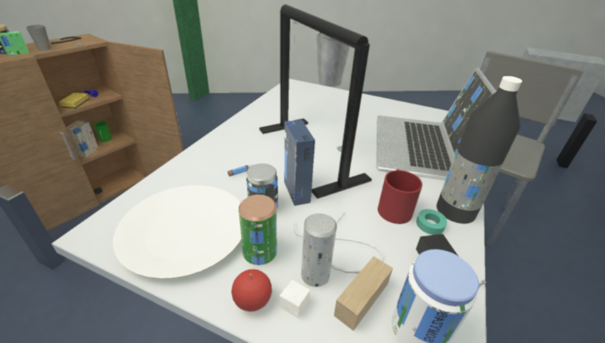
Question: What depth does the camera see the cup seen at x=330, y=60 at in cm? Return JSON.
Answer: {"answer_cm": 70.1}

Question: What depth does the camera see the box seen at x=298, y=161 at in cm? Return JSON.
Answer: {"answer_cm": 67.3}

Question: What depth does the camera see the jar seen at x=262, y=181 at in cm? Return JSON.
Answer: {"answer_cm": 65.1}

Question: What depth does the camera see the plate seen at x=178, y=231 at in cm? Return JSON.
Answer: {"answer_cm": 66.0}

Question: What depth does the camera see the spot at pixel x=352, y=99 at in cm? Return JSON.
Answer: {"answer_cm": 65.9}

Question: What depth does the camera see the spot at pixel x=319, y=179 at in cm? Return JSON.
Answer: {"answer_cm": 83.0}

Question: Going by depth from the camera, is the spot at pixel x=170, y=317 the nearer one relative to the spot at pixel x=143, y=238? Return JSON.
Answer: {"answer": false}

